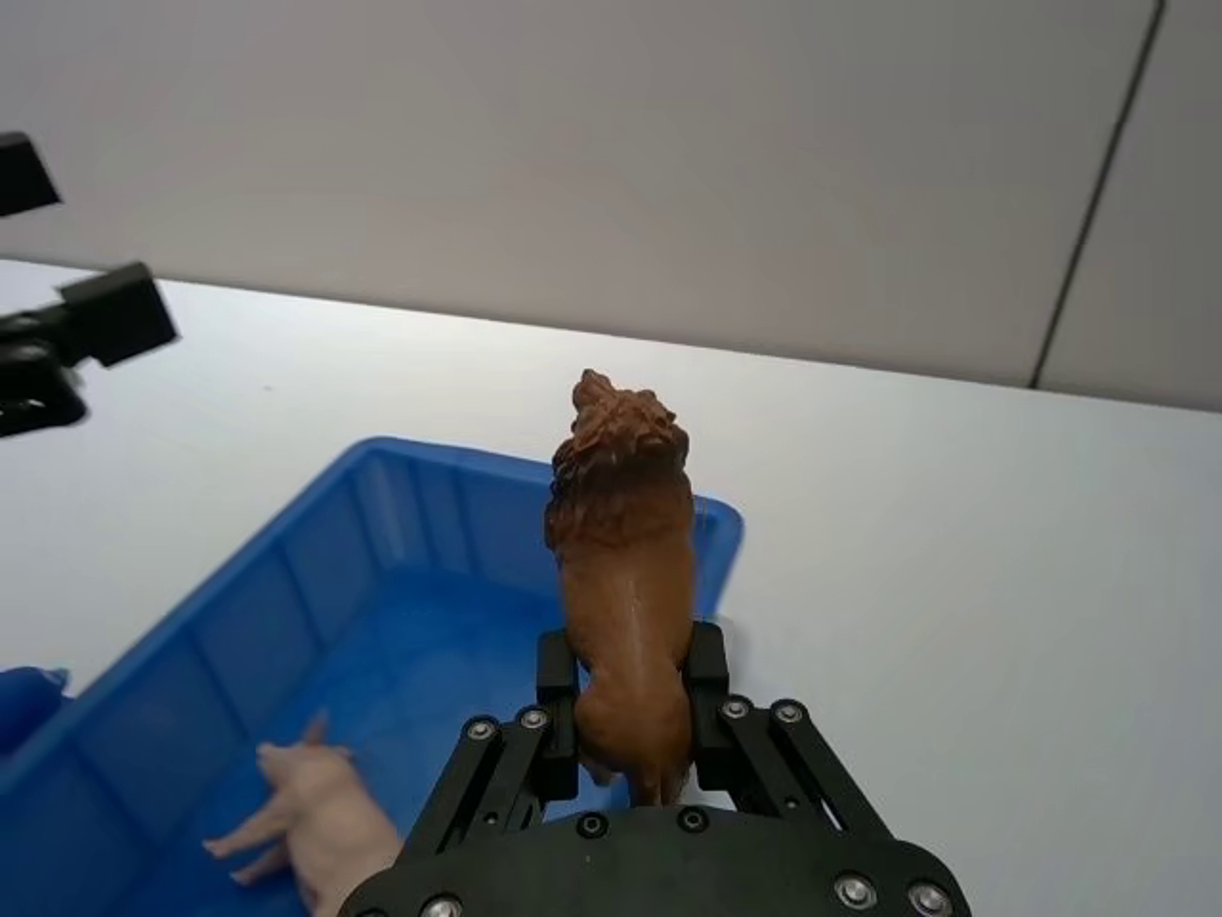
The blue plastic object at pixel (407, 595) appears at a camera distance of 364 millimeters.
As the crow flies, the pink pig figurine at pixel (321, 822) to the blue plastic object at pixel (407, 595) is 131 millimeters.
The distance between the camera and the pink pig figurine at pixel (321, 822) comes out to 245 millimeters.
